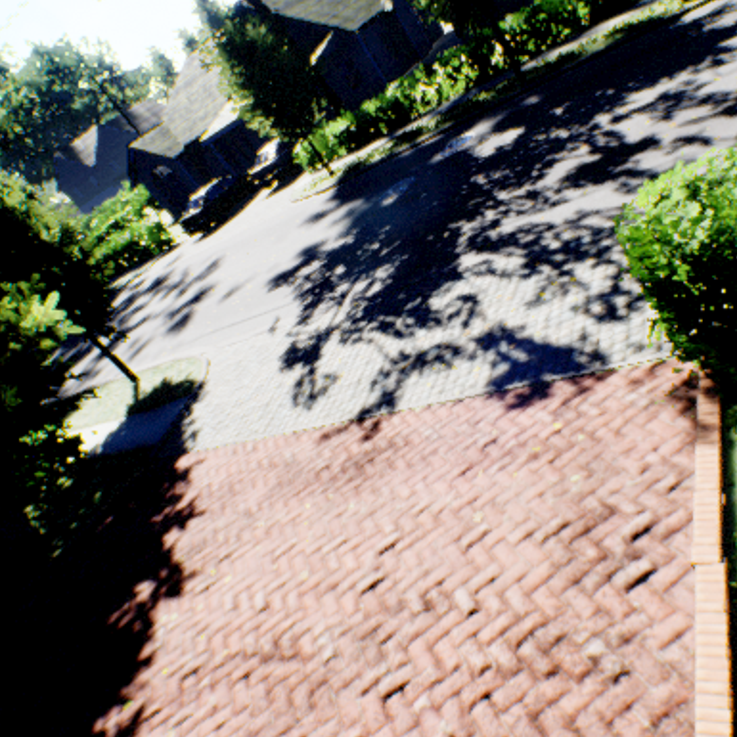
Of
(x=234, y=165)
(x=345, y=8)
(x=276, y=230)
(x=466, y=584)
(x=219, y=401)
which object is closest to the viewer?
(x=466, y=584)

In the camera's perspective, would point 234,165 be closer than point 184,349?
No

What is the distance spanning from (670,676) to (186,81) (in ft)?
149

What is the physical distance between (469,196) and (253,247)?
10.5 meters

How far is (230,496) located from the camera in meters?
9.12

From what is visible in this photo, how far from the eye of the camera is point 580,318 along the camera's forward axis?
730cm

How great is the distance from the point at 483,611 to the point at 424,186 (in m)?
12.3

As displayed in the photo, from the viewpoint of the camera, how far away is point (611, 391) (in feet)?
20.3

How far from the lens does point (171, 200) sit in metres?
43.4

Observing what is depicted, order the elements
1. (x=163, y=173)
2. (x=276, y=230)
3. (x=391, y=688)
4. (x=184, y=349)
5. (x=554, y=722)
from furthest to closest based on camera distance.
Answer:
(x=163, y=173), (x=276, y=230), (x=184, y=349), (x=391, y=688), (x=554, y=722)

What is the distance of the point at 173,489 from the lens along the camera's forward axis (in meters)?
10.5

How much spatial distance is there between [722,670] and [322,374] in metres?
7.68

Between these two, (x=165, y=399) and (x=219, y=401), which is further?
(x=165, y=399)

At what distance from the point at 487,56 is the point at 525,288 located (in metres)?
14.7

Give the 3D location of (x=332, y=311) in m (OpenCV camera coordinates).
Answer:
(-0.70, -1.22, 12.46)

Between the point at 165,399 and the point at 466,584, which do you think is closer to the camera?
the point at 466,584

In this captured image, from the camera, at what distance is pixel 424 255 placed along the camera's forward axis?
11833 millimetres

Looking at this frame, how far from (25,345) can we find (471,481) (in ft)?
27.1

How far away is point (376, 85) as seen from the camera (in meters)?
32.2

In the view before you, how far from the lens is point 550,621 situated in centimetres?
454

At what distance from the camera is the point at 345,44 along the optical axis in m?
31.3

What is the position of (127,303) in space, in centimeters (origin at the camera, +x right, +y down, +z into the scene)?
(-1017, -294, 2718)

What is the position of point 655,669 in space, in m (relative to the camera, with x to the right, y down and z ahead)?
(1.79, 1.84, 3.85)
